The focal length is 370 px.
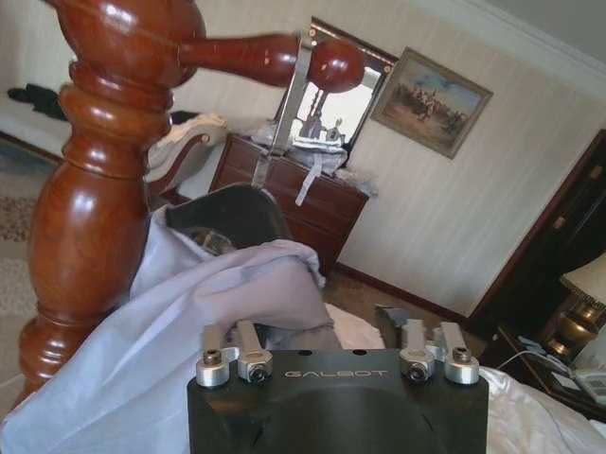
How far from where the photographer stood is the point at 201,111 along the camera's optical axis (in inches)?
126.49

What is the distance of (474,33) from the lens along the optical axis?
9.632 feet

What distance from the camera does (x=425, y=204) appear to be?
341.0cm

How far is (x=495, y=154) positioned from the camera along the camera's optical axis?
127.41 inches

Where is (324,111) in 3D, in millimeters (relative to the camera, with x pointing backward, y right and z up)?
(-3131, 161, 1013)

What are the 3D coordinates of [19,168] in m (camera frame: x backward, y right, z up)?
(-2.776, -2.145, 0.472)

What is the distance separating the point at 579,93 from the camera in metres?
3.045

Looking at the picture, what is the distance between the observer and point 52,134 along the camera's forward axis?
2640 millimetres

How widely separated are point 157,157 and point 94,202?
2596mm

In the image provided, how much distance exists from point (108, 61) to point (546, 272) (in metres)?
3.971

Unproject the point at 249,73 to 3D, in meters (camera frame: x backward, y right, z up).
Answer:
(-0.222, -0.033, 0.094)

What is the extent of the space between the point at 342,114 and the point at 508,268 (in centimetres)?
209.8

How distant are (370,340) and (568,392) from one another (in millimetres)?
1256

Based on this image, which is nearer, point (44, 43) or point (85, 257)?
point (85, 257)

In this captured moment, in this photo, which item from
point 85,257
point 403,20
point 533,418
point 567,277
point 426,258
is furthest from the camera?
point 426,258

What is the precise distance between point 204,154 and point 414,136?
69.53 inches

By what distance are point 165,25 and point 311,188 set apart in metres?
2.678

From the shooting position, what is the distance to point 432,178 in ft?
10.917

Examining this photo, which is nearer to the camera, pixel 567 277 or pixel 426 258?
pixel 567 277

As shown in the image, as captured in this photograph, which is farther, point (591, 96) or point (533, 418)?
point (591, 96)

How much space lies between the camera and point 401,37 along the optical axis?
2969 mm

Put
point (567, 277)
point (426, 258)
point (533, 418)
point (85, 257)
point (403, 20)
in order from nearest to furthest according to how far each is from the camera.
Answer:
point (85, 257), point (533, 418), point (567, 277), point (403, 20), point (426, 258)

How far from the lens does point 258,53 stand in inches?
8.36
